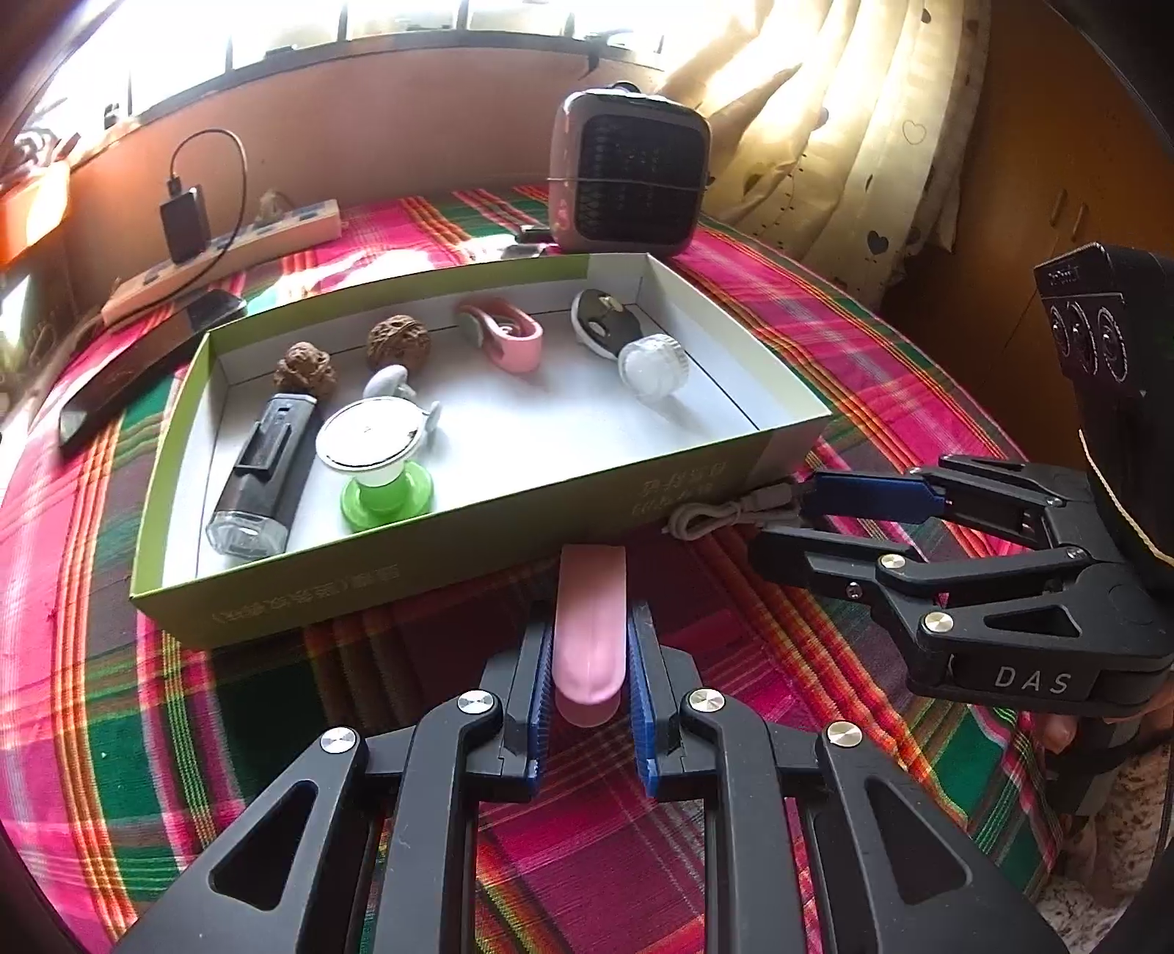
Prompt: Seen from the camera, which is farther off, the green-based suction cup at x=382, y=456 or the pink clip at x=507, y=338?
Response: the pink clip

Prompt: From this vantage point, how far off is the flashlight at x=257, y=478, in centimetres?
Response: Around 11.6 centimetres.

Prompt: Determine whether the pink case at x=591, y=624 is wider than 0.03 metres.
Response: no

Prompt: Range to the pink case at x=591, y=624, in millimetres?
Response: Looks like 106 millimetres.

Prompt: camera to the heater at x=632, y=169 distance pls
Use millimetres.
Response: 252 millimetres from the camera.

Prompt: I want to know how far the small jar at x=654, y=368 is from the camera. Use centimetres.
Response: The small jar at x=654, y=368 sits about 18.2 centimetres away.

